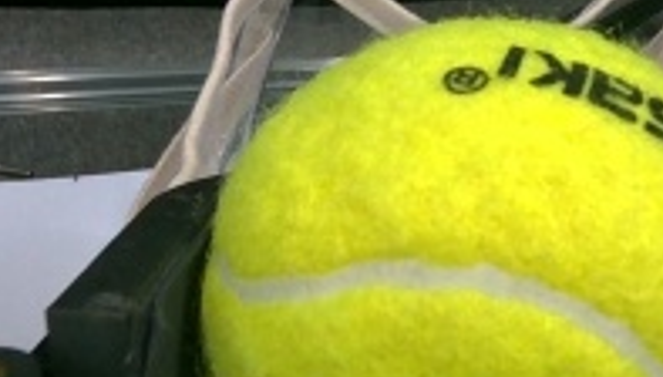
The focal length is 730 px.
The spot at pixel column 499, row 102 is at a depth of 6.6 centimetres.
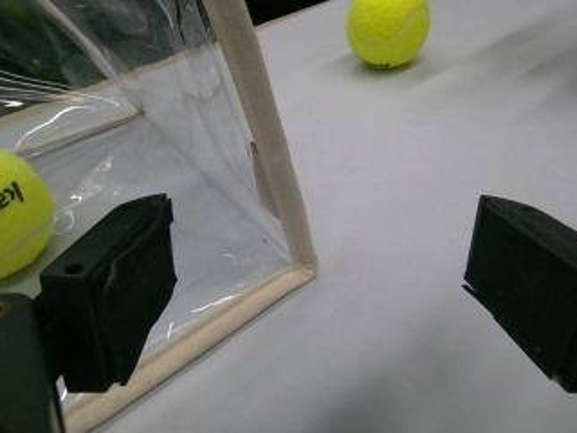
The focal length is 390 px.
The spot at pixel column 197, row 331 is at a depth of 16.0 centimetres.
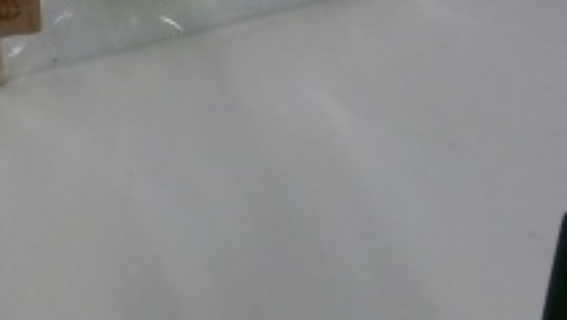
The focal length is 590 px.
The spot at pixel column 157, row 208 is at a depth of 24.9 centimetres.
